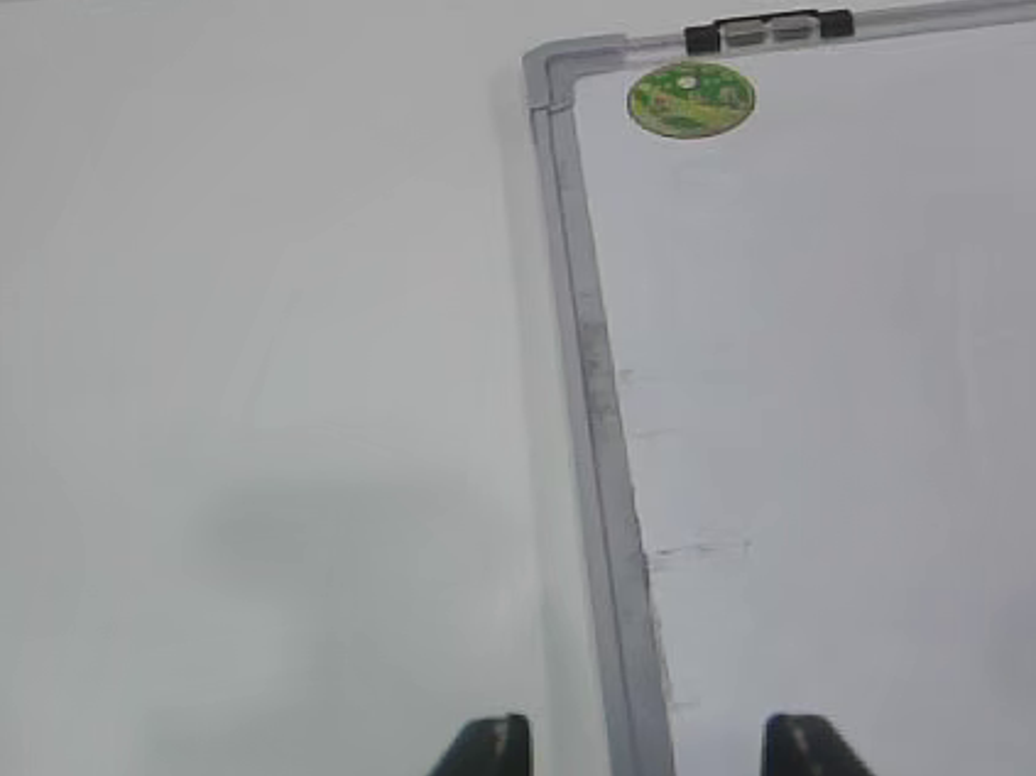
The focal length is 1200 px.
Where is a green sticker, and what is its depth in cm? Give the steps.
Location: (689, 99)
Opposite edges: (630, 100), (755, 100)
Apparent span = 755 - 630 = 125 px
True span: about 5.5 cm
Distance = focal length * true span / apparent span = 1200 * 5.5 / 125 = 52.8 cm
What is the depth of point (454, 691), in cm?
35.6
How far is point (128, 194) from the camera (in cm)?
52.2
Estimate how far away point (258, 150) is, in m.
0.535
